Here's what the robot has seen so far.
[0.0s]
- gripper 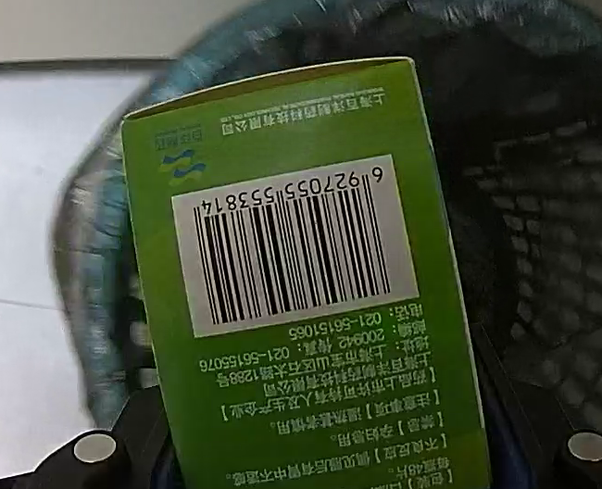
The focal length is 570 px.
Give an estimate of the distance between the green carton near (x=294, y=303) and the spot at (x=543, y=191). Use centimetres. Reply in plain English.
Around 29.2 cm, point to point.
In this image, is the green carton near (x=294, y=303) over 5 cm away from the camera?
yes
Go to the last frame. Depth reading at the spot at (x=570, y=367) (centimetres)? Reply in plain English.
It's 29.4 cm away.
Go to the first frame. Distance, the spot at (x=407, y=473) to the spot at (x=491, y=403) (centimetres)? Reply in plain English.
I'd say 1.9 cm.
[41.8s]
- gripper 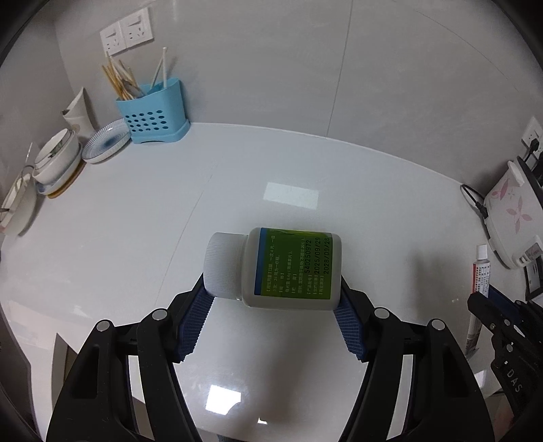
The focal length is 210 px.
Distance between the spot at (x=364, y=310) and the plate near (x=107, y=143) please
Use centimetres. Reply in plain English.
Best guess: 66.2 cm.
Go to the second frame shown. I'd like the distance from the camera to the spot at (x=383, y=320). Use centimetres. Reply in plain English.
Looks like 6.9 cm.
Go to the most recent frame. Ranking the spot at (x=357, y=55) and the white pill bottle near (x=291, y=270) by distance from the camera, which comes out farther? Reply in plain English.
The spot at (x=357, y=55) is the farther one.
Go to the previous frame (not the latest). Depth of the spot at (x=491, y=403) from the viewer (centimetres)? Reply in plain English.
I'd say 8.4 cm.
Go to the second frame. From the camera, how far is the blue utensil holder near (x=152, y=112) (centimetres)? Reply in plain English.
Close to 34.6 cm.
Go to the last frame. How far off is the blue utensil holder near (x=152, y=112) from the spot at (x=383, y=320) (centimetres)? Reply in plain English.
Roughly 48.7 cm.
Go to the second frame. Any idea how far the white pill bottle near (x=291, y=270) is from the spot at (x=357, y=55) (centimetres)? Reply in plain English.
About 37.4 cm.
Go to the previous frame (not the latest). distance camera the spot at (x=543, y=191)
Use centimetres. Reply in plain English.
Approximately 32.5 cm.
